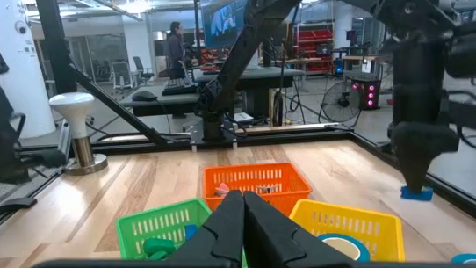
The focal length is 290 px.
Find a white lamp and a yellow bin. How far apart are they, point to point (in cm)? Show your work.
White lamp: at (71, 104), depth ≈ 59.6 cm
Yellow bin: at (374, 227), depth ≈ 32.8 cm
Difference in the image plane ≈ 52.3 cm
Depth difference = 59.6 - 32.8 = 26.8 cm
Total distance = √(difference in the image plane² + depth difference²) = √(52.3² + 26.8²) = 58.8 cm
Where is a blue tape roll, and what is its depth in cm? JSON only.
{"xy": [342, 236], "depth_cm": 33.5}
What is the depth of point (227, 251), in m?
0.061
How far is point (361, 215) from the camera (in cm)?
33.3
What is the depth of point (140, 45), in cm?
384.6
